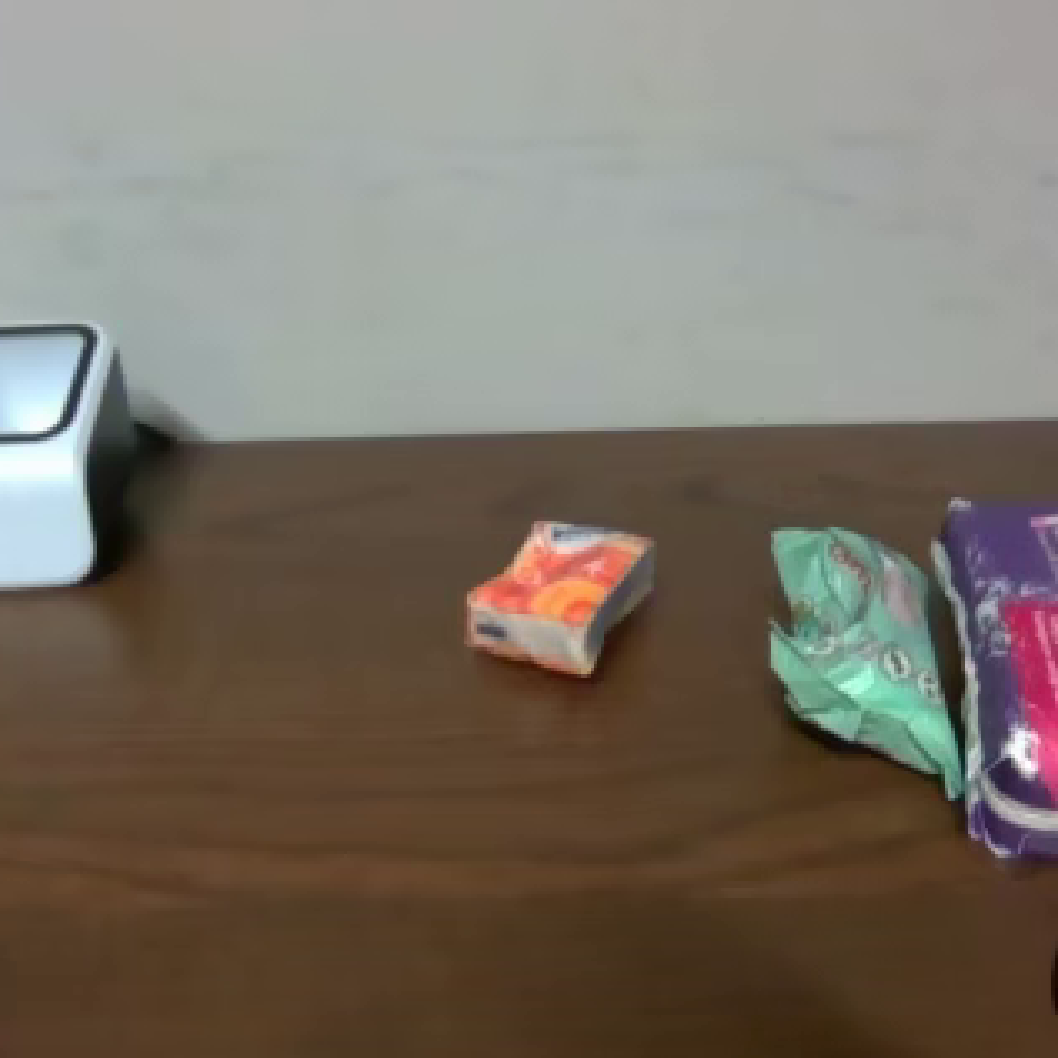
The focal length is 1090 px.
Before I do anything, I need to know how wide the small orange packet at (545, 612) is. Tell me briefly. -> A grasp on the small orange packet at (545, 612) requires a jaw opening of about 0.054m.
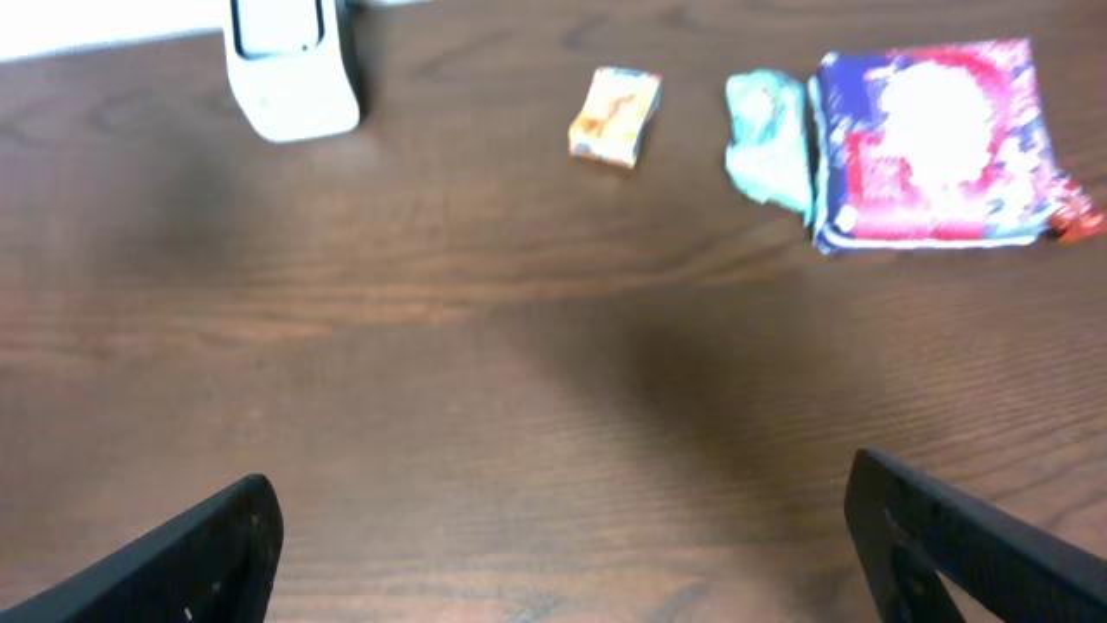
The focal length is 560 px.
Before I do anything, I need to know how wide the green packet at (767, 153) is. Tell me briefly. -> A grasp on the green packet at (767, 153) requires a jaw opening of about 0.054m.
